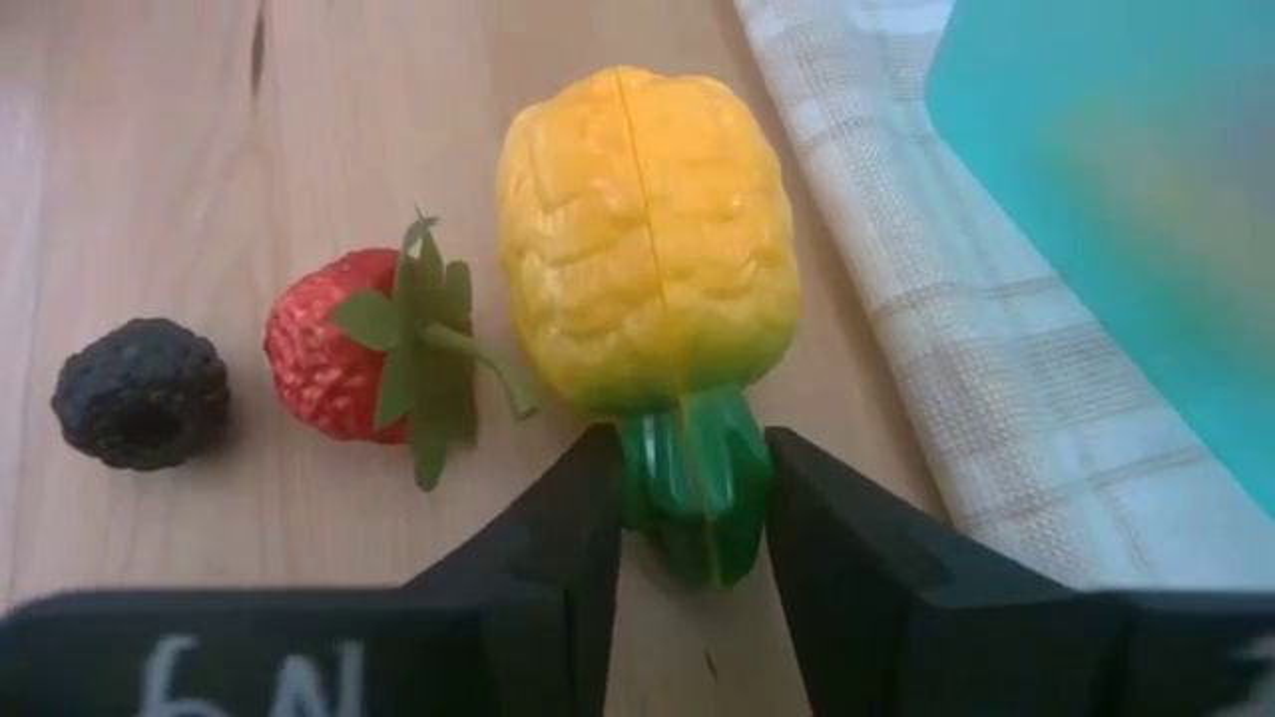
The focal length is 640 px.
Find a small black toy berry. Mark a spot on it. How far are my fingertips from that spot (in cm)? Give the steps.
Where the fingertips would meet: pixel (698, 461), depth ~ 10.9 cm
Small black toy berry: pixel (140, 393), depth ~ 9.9 cm
Ahead = object depth - fingertip depth = 9.9 - 10.9 = -1.0 cm
Right of the fingertips ~ -8.8 cm
Down from the fingertips ~ -1.2 cm
Total distance = sqrt(ahead**2 + right**2 + down**2) = sqrt((-1.0)**2 + (-8.8)**2 + (-1.2)**2) = 8.9 cm
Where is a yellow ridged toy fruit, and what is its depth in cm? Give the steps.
Location: (642, 239)
Opposite edges: (629, 67), (681, 576)
Apparent size = sqrt((681 - 629)**2 + (576 - 67)**2) = 512 px
True size ~ 7.9 cm
Depth = focal length * true size / apparent size = 640 * 7.9 / 512 = 9.9 cm
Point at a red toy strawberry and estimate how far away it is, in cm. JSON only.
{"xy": [355, 343], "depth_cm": 9.6}
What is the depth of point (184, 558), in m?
0.105
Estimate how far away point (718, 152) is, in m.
0.094
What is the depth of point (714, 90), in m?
0.099
